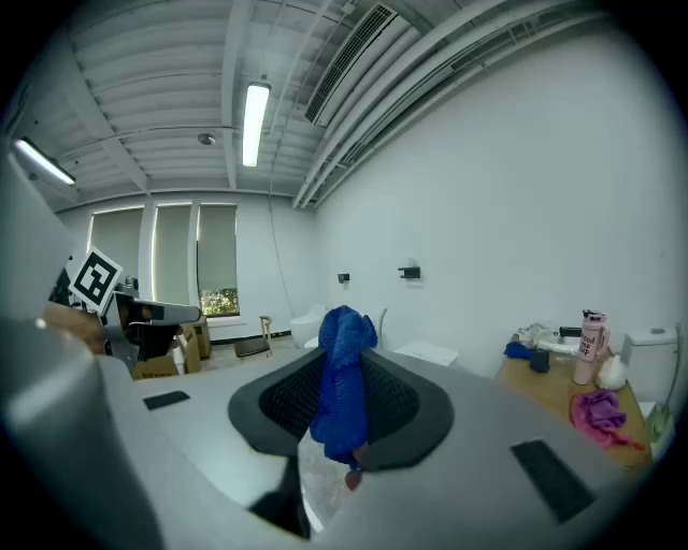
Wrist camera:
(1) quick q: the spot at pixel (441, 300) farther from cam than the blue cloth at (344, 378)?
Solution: yes
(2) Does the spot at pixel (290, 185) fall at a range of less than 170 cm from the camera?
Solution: no
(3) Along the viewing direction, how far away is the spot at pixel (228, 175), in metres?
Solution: approximately 1.942 m
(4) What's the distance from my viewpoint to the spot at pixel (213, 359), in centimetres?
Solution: approximately 173.5 cm
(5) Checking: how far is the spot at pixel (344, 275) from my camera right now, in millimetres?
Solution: approximately 2229 mm
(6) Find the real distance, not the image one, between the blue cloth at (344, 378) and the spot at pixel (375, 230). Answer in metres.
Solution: approximately 1.716 m
